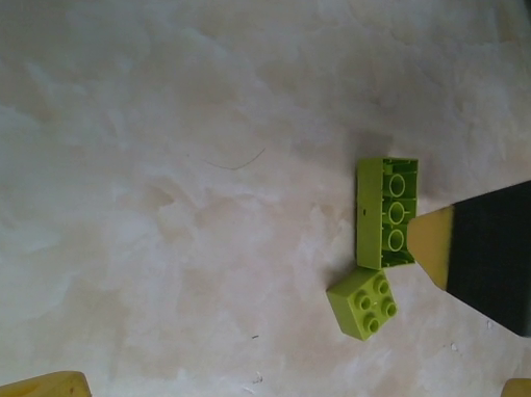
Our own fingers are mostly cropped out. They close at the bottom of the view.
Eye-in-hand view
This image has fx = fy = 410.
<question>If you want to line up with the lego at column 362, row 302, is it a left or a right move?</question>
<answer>right</answer>
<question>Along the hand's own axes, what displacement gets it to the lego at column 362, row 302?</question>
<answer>0.039 m right; 0.060 m down; 0.128 m forward</answer>
